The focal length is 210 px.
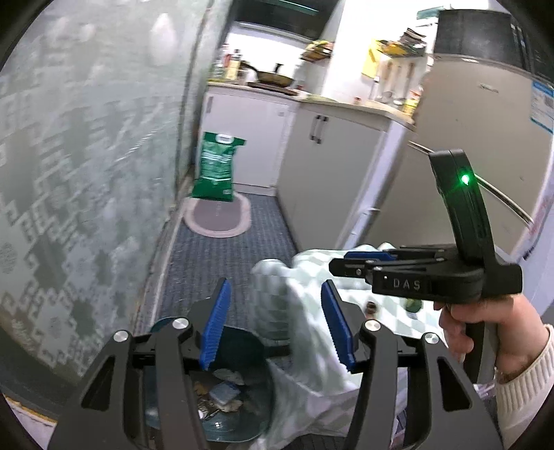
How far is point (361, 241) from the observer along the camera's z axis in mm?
688

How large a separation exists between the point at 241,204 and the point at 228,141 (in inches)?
16.59

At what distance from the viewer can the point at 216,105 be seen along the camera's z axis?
1.112 meters

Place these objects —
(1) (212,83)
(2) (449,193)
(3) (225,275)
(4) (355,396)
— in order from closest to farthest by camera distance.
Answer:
(2) (449,193) → (4) (355,396) → (3) (225,275) → (1) (212,83)

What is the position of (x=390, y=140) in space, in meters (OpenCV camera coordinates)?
(0.337, -0.259, 0.514)

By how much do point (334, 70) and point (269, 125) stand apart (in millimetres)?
605

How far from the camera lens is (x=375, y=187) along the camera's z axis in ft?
1.972

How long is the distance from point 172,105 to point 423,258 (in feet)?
2.541

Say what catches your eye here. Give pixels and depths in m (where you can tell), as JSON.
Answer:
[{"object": "oval mat", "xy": [218, 218], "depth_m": 1.161}, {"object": "fridge", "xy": [485, 138]}, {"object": "green sack", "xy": [216, 166], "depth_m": 1.241}, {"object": "dark teal trash bin", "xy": [242, 350], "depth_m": 0.386}]

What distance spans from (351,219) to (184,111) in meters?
0.796

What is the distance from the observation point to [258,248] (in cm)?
103.5

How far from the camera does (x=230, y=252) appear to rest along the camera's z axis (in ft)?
3.169

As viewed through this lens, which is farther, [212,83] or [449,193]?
[212,83]

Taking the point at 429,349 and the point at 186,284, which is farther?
the point at 186,284

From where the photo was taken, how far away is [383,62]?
1018 millimetres

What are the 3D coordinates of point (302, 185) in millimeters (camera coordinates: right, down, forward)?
(141, -225, 1072)

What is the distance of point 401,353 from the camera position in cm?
6.2

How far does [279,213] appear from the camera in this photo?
1.379m
